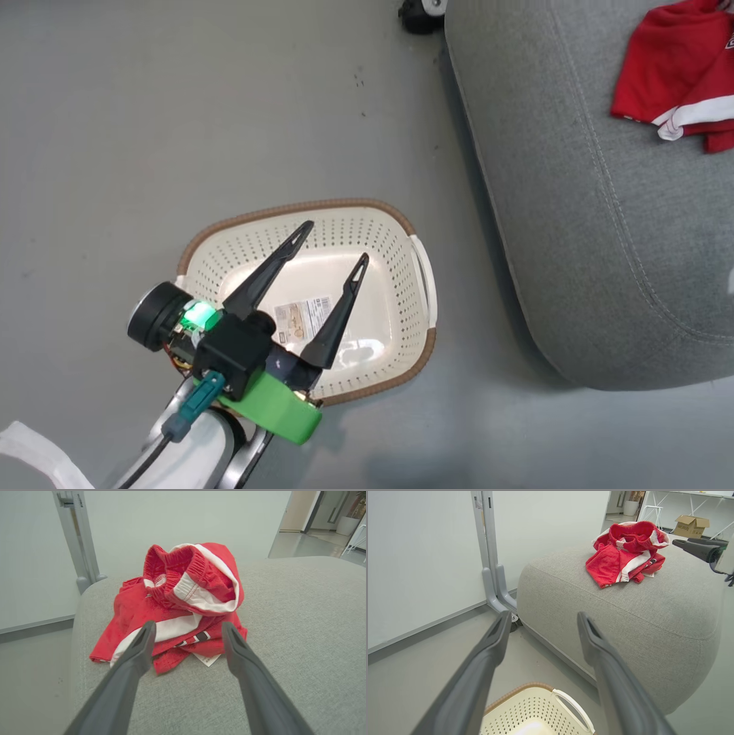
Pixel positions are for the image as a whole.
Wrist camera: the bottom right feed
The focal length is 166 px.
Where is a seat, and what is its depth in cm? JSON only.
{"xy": [644, 606], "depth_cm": 35.4}
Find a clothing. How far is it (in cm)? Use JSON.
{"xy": [624, 555], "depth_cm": 40.0}
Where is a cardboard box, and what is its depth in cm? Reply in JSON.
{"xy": [691, 524], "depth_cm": 256.5}
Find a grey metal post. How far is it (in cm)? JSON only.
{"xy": [491, 551], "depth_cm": 72.0}
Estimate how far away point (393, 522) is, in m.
0.45
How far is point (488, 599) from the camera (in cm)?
79.4
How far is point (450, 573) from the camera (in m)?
0.63
